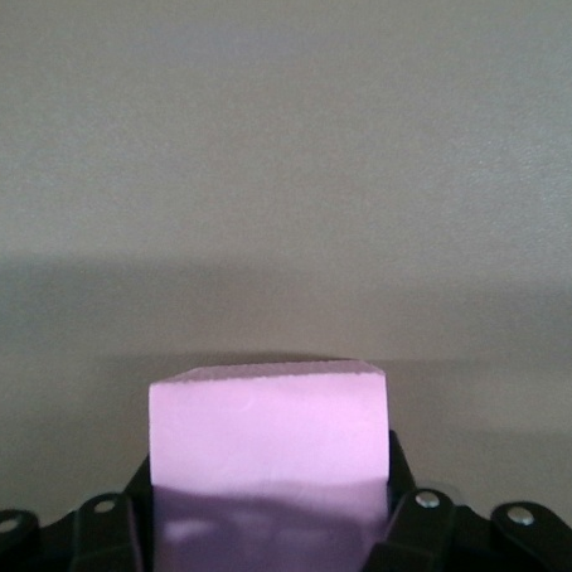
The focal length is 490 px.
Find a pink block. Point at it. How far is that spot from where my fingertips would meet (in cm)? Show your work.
Where the fingertips would meet: pixel (279, 449), depth ≈ 16.4 cm
Pink block: pixel (271, 452), depth ≈ 11.7 cm
Ahead = object depth − fingertip depth = 11.7 − 16.4 = -4.7 cm
Right of the fingertips ≈ 0.1 cm
Down from the fingertips ≈ -1.6 cm
Total distance = √(ahead² + right² + down²) = √((-4.7)² + 0.1² + (-1.6)²) = 5.0 cm
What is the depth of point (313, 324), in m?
0.173
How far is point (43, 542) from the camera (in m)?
0.105
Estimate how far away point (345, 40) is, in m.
0.166
